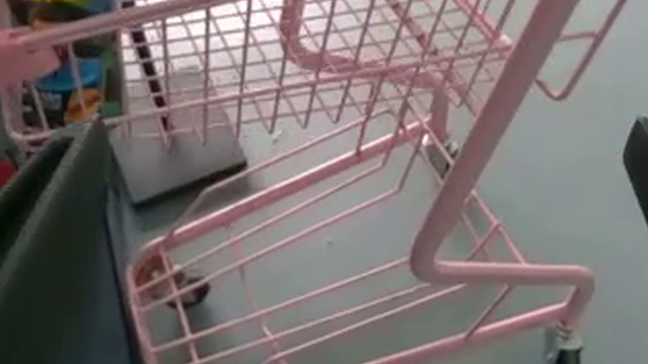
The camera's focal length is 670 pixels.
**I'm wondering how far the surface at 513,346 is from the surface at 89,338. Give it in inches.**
Roughly 24.9in in a straight line.

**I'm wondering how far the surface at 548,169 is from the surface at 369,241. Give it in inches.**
Roughly 15.1in in a straight line.

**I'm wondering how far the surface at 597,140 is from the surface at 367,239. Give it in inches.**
Roughly 20.4in in a straight line.

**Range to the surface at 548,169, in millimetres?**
It's about 1283mm away.

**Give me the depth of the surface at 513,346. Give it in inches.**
It's 42.0in away.

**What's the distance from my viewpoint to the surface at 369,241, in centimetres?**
The surface at 369,241 sits about 117.1cm away.

